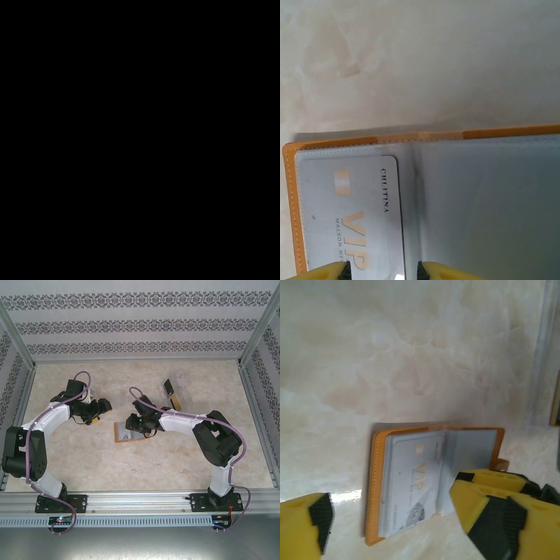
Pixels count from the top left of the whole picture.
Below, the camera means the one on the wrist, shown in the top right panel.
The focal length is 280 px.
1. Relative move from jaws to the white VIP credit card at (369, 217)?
It needs 6 mm to the left, 3 mm up and 29 mm forward.
